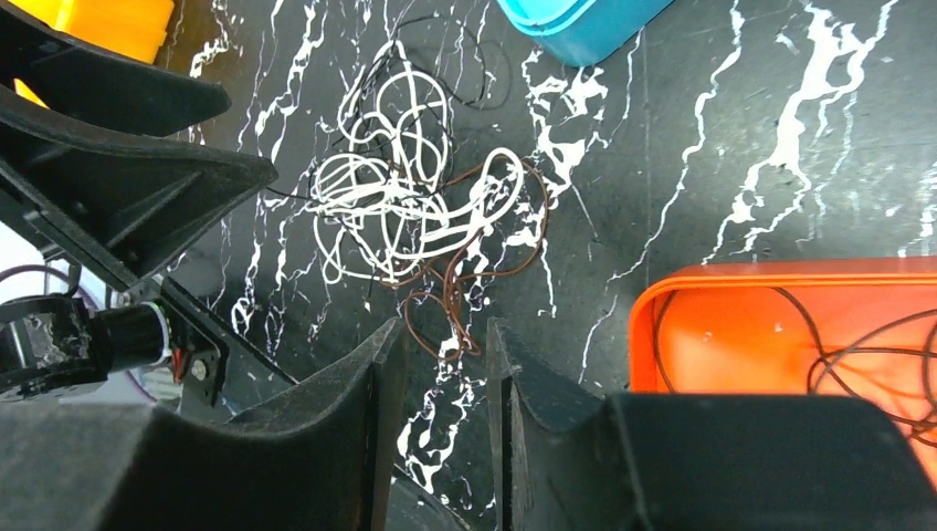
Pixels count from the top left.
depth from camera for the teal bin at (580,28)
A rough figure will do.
205 mm.
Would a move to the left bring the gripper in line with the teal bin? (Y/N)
N.
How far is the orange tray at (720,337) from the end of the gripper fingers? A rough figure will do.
147 mm.
